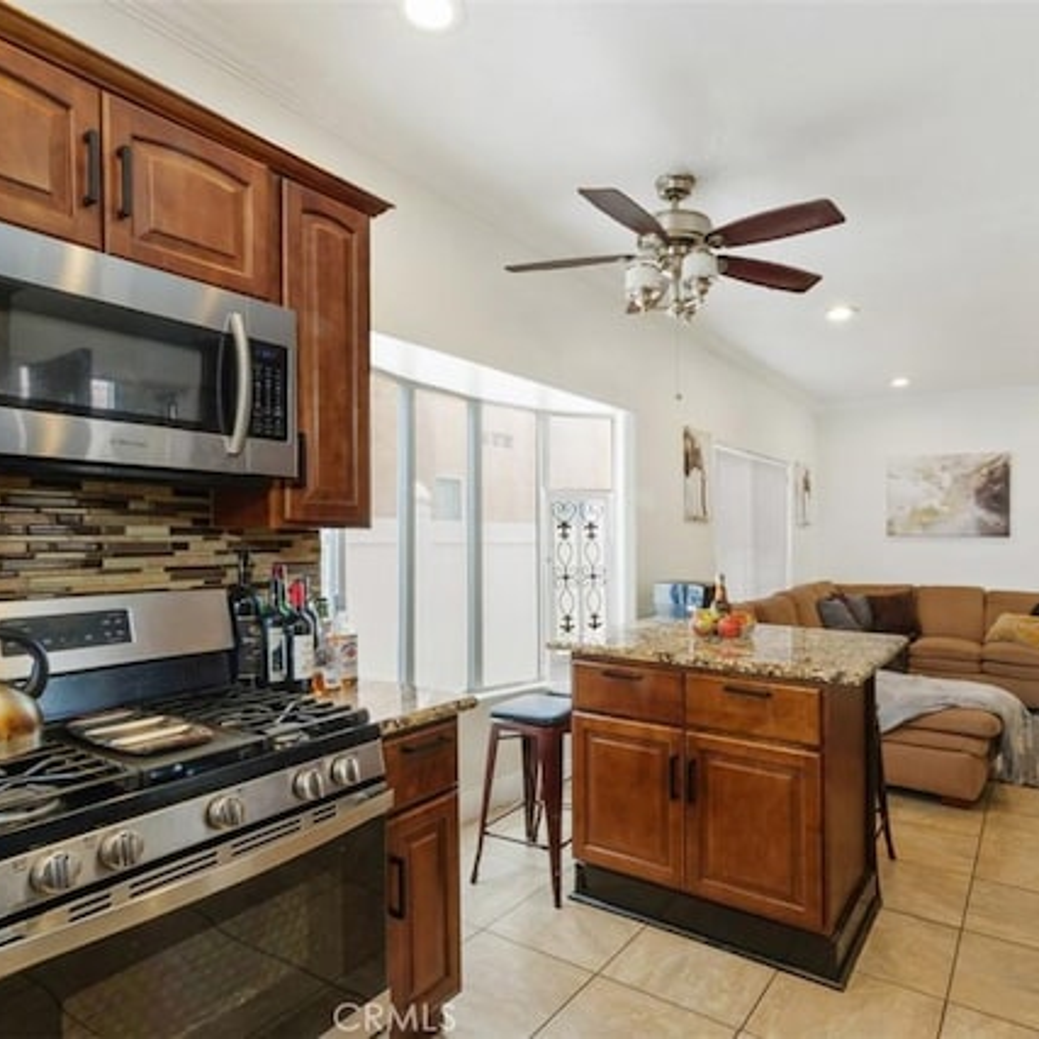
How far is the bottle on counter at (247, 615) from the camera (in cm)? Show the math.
Edges: (241, 548), (254, 682)
True span ≈ 36.8 cm
Apparent span = √((254 − 241)² + (682 − 548)²) = 135 px
Focal length ≈ 740 px
Depth = focal length × true span / apparent span = 740 × 36.8 / 135 = 201.7 cm
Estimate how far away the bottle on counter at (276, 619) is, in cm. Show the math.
Edges: (273, 569), (278, 683)
True span ≈ 31.3 cm
Apparent span = √((278 − 273)² + (683 − 569)²) = 114 px
Depth = focal length × true span / apparent span = 740 × 31.3 / 114 = 203.2 cm
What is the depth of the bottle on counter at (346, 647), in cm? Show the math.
Edges: (342, 611), (350, 684)
True span ≈ 21.8 cm
Apparent span = √((350 − 342)² + (684 − 611)²) = 73 px
Depth = focal length × true span / apparent span = 740 × 21.8 / 73 = 221.0 cm
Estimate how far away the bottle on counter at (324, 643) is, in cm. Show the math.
Edges: (320, 594), (327, 692)
True span ≈ 28.1 cm
Apparent span = √((327 − 320)² + (692 − 594)²) = 98 px
Depth = focal length × true span / apparent span = 740 × 28.1 / 98 = 212.2 cm
